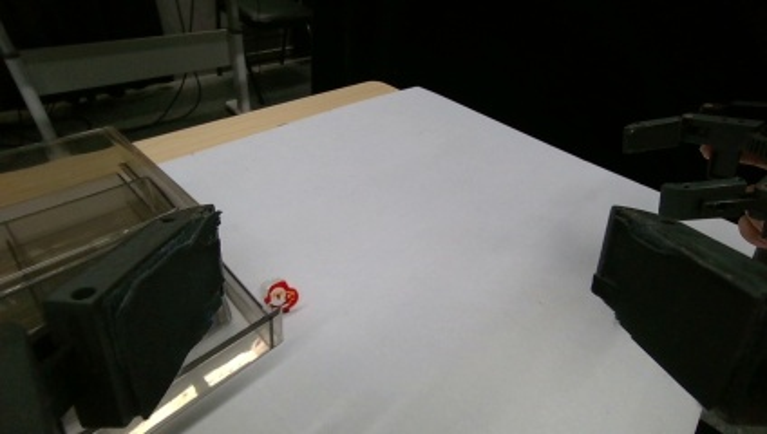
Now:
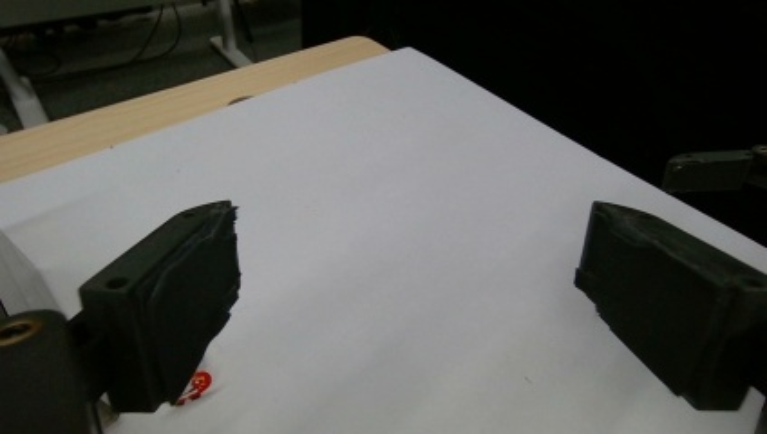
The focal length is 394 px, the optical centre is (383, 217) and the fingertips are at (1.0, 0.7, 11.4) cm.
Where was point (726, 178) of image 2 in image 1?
[670, 135]
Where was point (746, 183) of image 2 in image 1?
[681, 141]
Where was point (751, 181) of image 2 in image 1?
[686, 140]
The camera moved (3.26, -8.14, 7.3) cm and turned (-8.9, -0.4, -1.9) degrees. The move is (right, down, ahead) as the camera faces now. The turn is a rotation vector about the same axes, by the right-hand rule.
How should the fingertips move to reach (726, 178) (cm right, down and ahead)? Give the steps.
Match in image 1: (670, 135)
Lens distortion: small
Without the rotation = (670, 135) rotated by (8.9, 0.4, 1.9) degrees = (691, 78)
Parallax in y = 78 − 178 = -100 px
Pixels from centre = 78 − 217 = -139 px
Depth = (focal length × move down − pixels from centre × move ahead) / parallax = (394 × (-8.14) − (-139) × 7.3) / (-100) = (-3207.16 − (-1014.7)) / (-100) = -2192.46 / (-100) = 21.9 cm
Right of the camera ≈ 19.3 cm
Down from the camera ≈ -2.2 cm
Offset = (right, down, depth) − fingertips = (19.3, -2.2, 21.9) − (1.0, 0.7, 11.4) = (18.3, -2.9, 10.5) cm
If I closed now, would that point be between the fingertips? no
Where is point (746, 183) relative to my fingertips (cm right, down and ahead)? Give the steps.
Match in image 1: (681, 141)
Lens distortion: small
Without the rotation = (681, 141) rotated by (8.9, 0.4, 1.9) degrees = (701, 85)
Parallax in y = 85 − 183 = -98 px
Pixels from centre = 85 − 217 = -132 px
Depth = (focal length × move down − pixels from centre × move ahead) / parallax = (394 × (-8.14) − (-132) × 7.3) / (-98) = (-3207.16 − (-963.6)) / (-98) = -2243.56 / (-98) = 22.9 cm
Right of the camera ≈ 21.3 cm
Down from the camera ≈ -2.0 cm
Offset = (right, down, depth) − fingertips = (21.3, -2.0, 22.9) − (1.0, 0.7, 11.4) = (20.3, -2.7, 11.5) cm
If I closed now, would that point be between the fingertips? no
